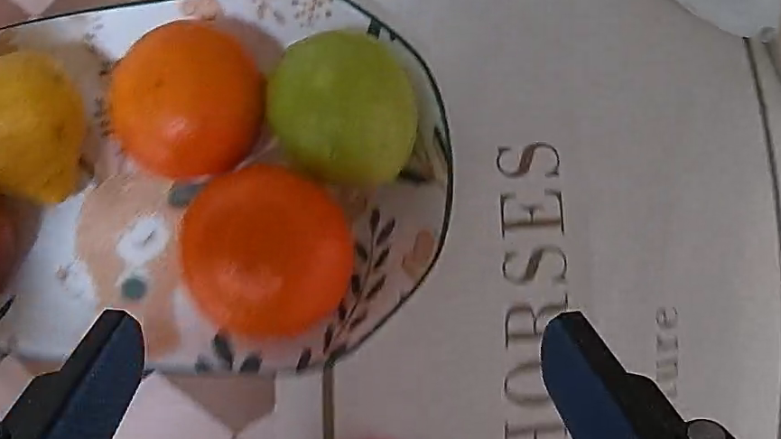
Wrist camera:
Query: When a scanner sweeps this picture from top to bottom, does it reach the orange at (x=265, y=243) later than the green apple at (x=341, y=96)?
Result: yes
Query: Scanning this image right to left, as in Arabic, would you reach the orange at (x=265, y=243) after or before the centre?
Result: after
